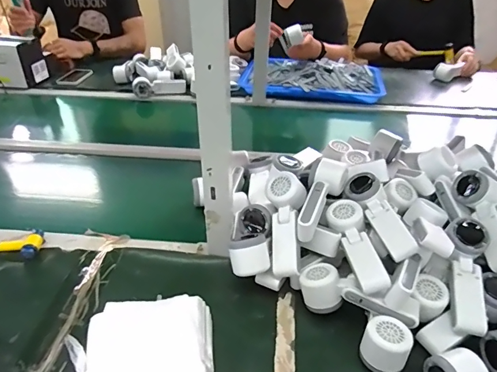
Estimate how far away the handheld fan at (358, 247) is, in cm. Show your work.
Edge pixels: (339, 200), (377, 293)
Real size ≈ 15.1 cm
Apparent size = √((377 - 339)² + (293 - 200)²) = 100 px
Focal length ≈ 390 px
Distance from the camera = focal length × real size / apparent size = 390 × 15.1 / 100 = 58.9 cm
